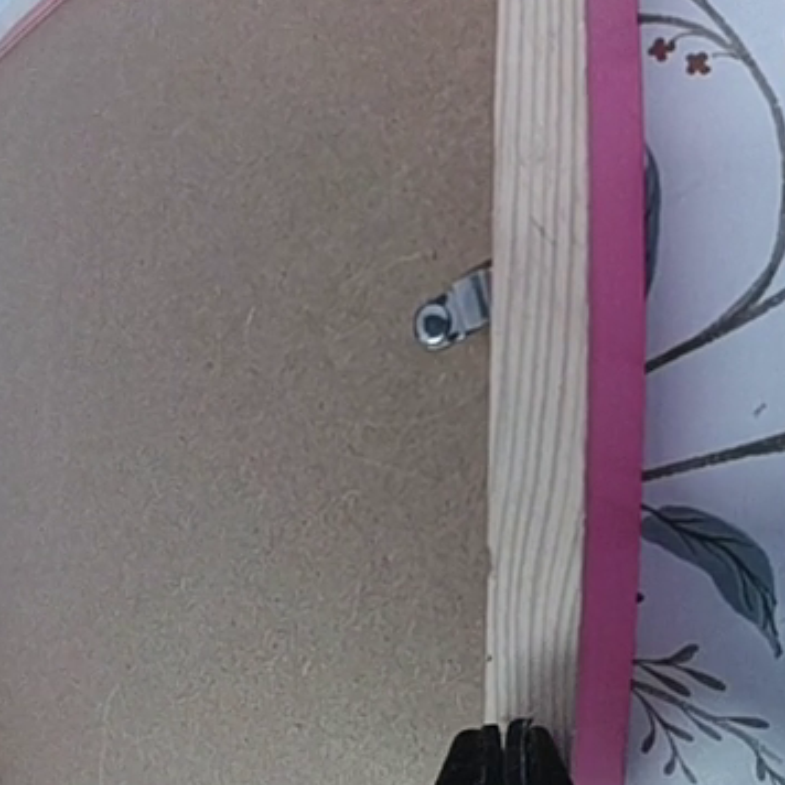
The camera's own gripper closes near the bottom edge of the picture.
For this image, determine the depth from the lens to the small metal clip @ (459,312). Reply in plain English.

About 11.6 centimetres from the camera.

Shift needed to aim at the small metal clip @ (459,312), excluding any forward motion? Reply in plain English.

0.6 centimetres to the left and 4.6 centimetres up in the tool frame.

